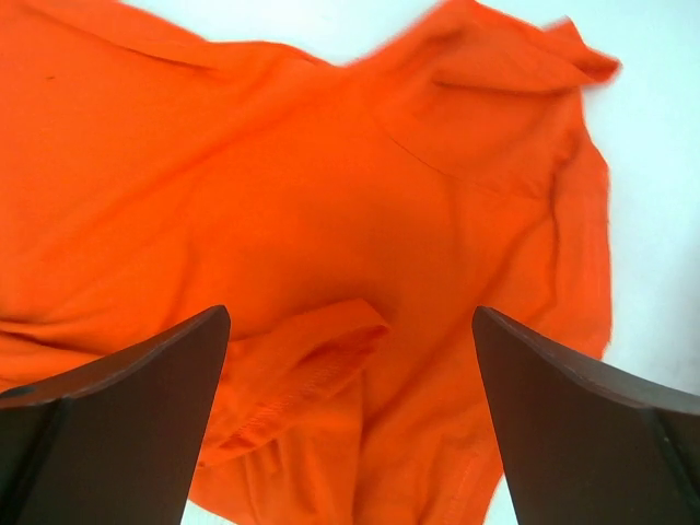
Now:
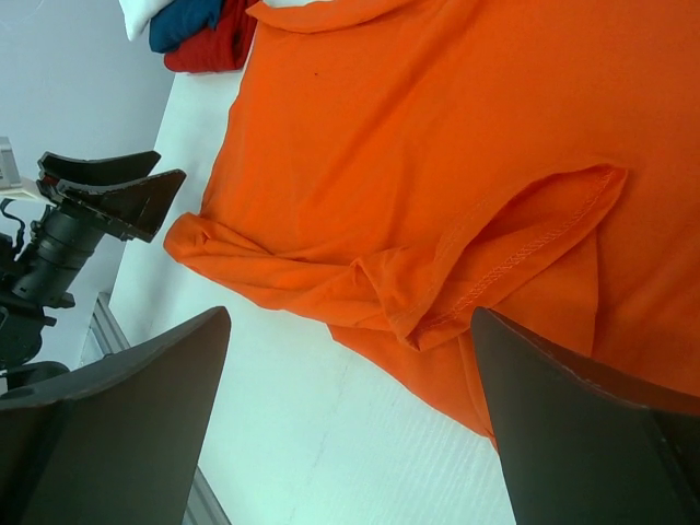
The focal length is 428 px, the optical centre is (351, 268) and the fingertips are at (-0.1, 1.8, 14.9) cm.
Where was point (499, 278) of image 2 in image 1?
[289, 406]
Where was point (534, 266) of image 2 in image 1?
[317, 398]
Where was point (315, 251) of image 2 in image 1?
[51, 329]
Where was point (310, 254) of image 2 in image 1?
[41, 332]
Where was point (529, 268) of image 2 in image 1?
[314, 400]
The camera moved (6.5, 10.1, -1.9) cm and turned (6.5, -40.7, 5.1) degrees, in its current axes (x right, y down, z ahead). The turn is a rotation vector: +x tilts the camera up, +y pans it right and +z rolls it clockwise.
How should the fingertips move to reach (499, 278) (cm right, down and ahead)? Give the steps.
Match in image 1: (289, 406)
Lens distortion: small
With the camera's turn undone = (289, 406) rotated by (-6.5, 40.7, -5.1) degrees = (649, 487)
Parallax in y = 487 - 278 = 209 px
Pixels from centre = 487 - 268 = 219 px
Depth = (focal length * move down - pixels from centre * move ahead) / parallax = (428 * 10.1 - 219 * (-1.9)) / 209 = (4322.8 - (-416.1)) / 209 = 4738.9 / 209 = 22.7 cm
Right of the camera = (x - centre x) * depth / focal length = (499 - 351) * 22.7 / 428 = 7.8 cm
Down from the camera = (y - centre y) * depth / focal length = (278 - 268) * 22.7 / 428 = 0.5 cm
Offset = (right, down, depth) - fingertips = (7.8, 0.5, 22.7) - (-0.1, 1.8, 14.9) = (7.9, -1.3, 7.8) cm
Would closing now pinch that exact spot? no
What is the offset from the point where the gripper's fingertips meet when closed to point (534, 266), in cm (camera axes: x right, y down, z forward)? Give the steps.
Match in image 1: (317, 398)
Lens distortion: small
With the camera's turn undone = (317, 398) rotated by (-6.5, 40.7, -5.1) degrees = (692, 483)
Parallax in y = 483 - 266 = 217 px
Pixels from centre = 483 - 268 = 215 px
Depth = (focal length * move down - pixels from centre * move ahead) / parallax = (428 * 10.1 - 215 * (-1.9)) / 217 = (4322.8 - (-408.5)) / 217 = 4731.3 / 217 = 21.8 cm
Right of the camera = (x - centre x) * depth / focal length = (534 - 351) * 21.8 / 428 = 9.3 cm
Down from the camera = (y - centre y) * depth / focal length = (266 - 268) * 21.8 / 428 = -0.1 cm
Offset = (right, down, depth) - fingertips = (9.3, -0.1, 21.8) - (-0.1, 1.8, 14.9) = (9.4, -1.9, 6.9) cm
Would closing now pinch that exact spot? no
